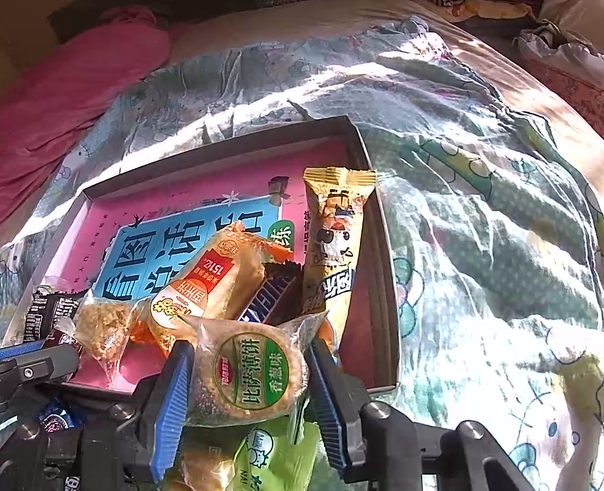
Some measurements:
1. Please report the distance between the lens and the point at column 129, row 374.
Approximately 6.8 inches.
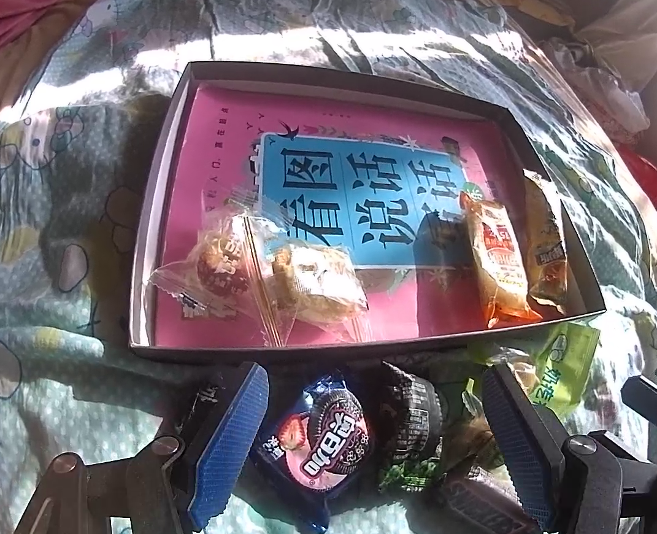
2. Please report the distance between the lens and the point at column 315, row 51.
Approximately 13.8 inches.
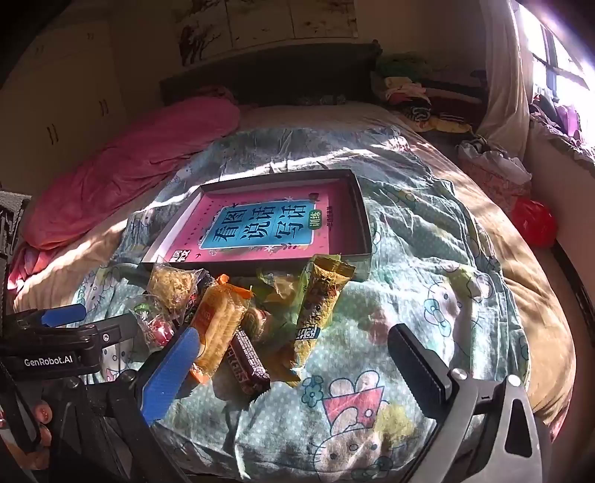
3. Please report the distance between the lens and the point at column 221, row 330.
Approximately 7.3 inches.
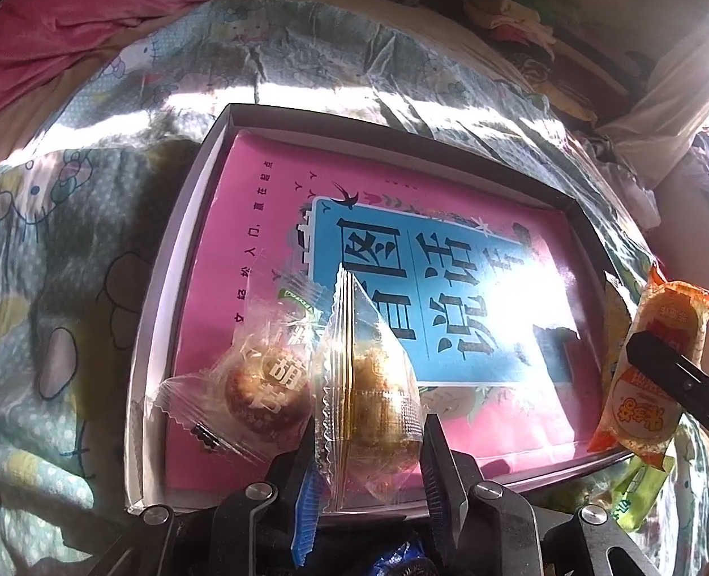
4. Please report the distance between the lens and the point at column 436, row 301.
Approximately 7.3 inches.
